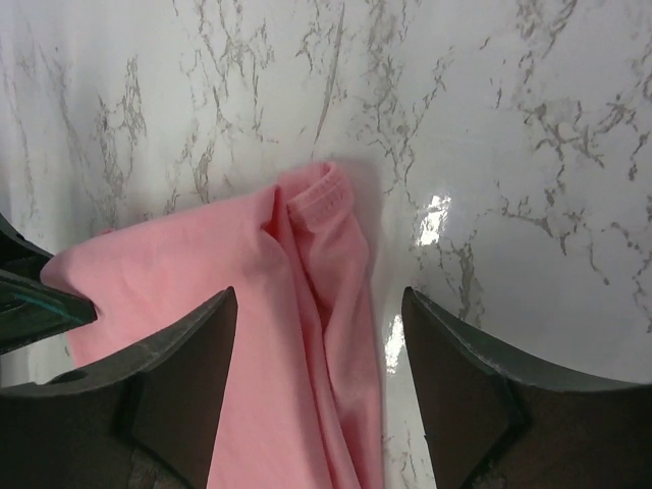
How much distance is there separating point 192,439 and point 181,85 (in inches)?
7.37

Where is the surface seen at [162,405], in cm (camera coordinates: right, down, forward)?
(-3.4, 3.3, 8.2)

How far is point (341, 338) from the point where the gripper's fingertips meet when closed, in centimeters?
2.0

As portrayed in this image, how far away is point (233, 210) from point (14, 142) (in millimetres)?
352

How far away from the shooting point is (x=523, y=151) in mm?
124

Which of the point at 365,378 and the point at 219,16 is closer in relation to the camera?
the point at 365,378

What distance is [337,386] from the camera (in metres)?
0.16

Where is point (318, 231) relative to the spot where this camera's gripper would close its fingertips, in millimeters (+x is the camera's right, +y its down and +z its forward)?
(0, -26, 4)

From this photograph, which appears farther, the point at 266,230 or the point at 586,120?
the point at 266,230

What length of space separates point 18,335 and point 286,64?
20.6cm

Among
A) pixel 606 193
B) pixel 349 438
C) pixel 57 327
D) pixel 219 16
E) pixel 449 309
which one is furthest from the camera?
pixel 57 327

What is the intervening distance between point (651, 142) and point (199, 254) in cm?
15.7

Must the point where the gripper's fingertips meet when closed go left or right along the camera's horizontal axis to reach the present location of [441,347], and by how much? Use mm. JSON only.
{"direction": "right", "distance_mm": 32}

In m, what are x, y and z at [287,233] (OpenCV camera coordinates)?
(-0.014, -0.005, 0.156)

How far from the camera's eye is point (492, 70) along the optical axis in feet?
0.41

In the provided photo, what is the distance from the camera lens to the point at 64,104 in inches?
12.02

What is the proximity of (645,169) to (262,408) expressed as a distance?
15.7 centimetres

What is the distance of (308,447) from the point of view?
0.517ft

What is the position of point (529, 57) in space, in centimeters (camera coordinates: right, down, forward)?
(6.2, -5.7, 11.9)

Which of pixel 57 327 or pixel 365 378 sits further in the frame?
pixel 57 327

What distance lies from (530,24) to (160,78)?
194mm

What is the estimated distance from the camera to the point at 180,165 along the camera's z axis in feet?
0.75

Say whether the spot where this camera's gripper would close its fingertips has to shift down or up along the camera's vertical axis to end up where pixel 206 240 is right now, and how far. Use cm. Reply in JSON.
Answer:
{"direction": "up", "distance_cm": 2.3}

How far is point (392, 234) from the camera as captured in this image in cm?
15.4

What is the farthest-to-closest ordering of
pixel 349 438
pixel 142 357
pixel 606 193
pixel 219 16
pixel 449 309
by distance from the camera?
pixel 219 16 > pixel 349 438 > pixel 449 309 > pixel 606 193 > pixel 142 357

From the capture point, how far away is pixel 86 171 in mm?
299

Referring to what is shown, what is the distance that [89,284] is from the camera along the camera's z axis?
0.734 feet
